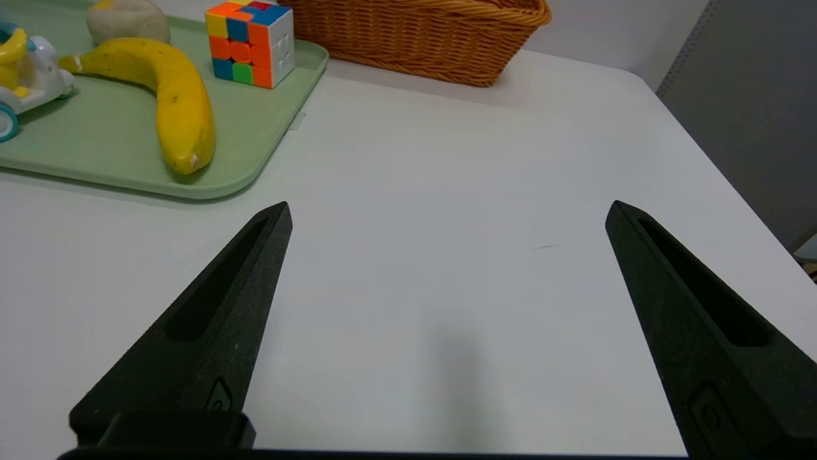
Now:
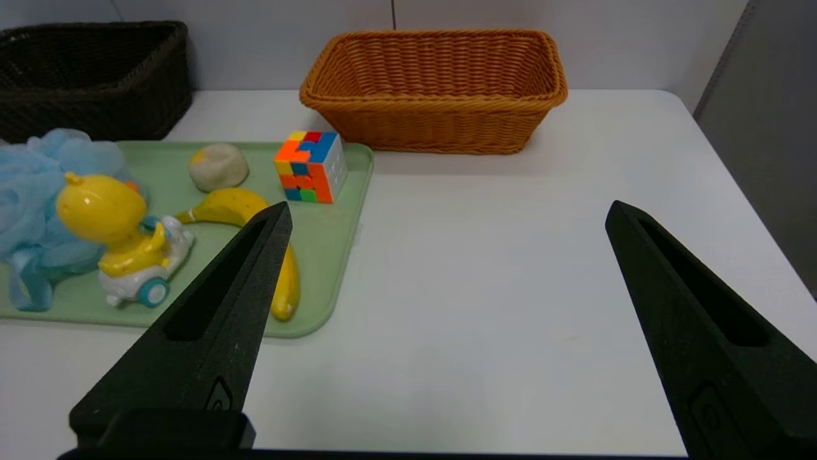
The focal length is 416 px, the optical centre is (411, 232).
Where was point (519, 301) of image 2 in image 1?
[486, 206]
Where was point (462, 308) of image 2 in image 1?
[419, 203]
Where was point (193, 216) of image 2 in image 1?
[80, 63]
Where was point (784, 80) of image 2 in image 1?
[728, 84]
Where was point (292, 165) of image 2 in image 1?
[229, 22]
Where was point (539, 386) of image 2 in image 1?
[508, 287]
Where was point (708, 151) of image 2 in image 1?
[670, 120]
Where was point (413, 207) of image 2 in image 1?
[368, 109]
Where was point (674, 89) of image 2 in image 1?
[636, 70]
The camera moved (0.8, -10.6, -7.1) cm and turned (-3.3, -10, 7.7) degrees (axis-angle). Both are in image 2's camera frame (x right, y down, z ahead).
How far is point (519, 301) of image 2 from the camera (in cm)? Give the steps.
Same point in image 1: (486, 206)
Lens distortion: small
Corrected for the turn = (486, 206) rotated by (3.3, 10, -7.7) degrees = (559, 165)
Shift in y = 165 − 301 = -136 px
Pixels from centre = 165 − 232 = -67 px
Depth = (focal length × move down − pixels from centre × move ahead) ÷ shift = (416 × (-10.6) − (-67) × (-7.1)) ÷ (-136) = (-4409.6 − 475.7) ÷ (-136) = -4885.3 ÷ (-136) = 35.9 cm
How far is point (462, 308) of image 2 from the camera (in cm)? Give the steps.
Same point in image 1: (419, 203)
Lens distortion: small
Corrected for the turn = (419, 203) rotated by (3.3, 10, -7.7) degrees = (487, 172)
Shift in y = 172 − 308 = -136 px
Pixels from centre = 172 − 232 = -60 px
Depth = (focal length × move down − pixels from centre × move ahead) ÷ shift = (416 × (-10.6) − (-60) × (-7.1)) ÷ (-136) = (-4409.6 − 426) ÷ (-136) = -4835.6 ÷ (-136) = 35.6 cm
